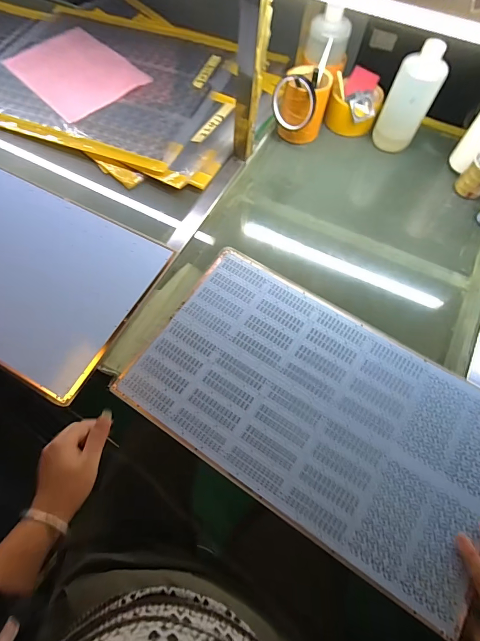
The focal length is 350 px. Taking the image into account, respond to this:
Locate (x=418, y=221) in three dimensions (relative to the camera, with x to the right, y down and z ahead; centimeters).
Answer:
(36.2, -20.1, 77.2)

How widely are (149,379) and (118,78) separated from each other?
0.664 meters

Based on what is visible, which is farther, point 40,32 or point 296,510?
point 40,32

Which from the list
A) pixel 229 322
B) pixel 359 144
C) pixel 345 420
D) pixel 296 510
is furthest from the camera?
pixel 359 144

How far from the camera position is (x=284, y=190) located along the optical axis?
2.580 feet

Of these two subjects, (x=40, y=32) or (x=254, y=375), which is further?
(x=40, y=32)

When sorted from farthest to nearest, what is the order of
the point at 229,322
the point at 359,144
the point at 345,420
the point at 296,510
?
the point at 359,144 > the point at 229,322 > the point at 345,420 > the point at 296,510

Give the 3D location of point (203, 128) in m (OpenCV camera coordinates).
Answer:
(-0.075, -0.376, 0.710)

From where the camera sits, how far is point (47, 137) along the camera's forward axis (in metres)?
0.677

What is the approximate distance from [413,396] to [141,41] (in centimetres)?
93.9

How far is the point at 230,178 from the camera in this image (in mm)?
674

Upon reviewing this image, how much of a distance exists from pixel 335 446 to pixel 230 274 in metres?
0.298

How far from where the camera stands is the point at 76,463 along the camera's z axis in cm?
39.2

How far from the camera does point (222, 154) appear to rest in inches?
26.98

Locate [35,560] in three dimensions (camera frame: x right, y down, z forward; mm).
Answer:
(-207, 243, 333)

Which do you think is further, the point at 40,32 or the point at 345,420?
the point at 40,32

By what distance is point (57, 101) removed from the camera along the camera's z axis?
2.307 feet

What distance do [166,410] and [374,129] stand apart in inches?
25.92

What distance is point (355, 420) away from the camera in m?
0.492

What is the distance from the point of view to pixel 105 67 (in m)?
0.763

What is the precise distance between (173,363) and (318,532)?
11.12 inches

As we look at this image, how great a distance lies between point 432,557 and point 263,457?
0.221 m

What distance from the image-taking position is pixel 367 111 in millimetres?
695
